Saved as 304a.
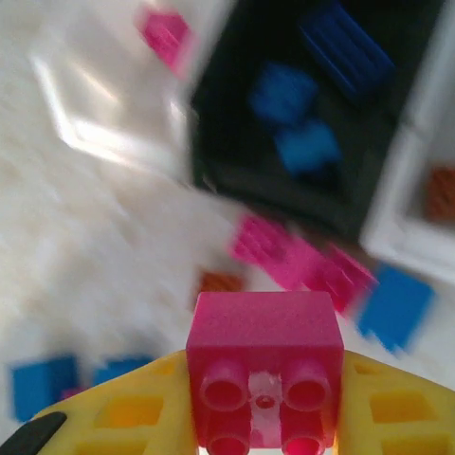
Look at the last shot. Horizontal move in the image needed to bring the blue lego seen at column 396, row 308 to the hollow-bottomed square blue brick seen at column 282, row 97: left.
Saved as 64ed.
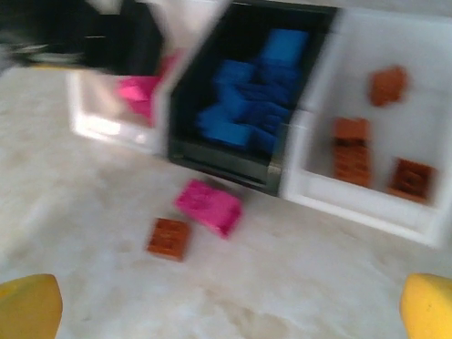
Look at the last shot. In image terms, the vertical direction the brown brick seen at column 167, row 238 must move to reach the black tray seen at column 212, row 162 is up.
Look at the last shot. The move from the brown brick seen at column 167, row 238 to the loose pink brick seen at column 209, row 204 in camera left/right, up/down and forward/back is 3.7 cm to the right, 2.9 cm up and 0.3 cm forward.
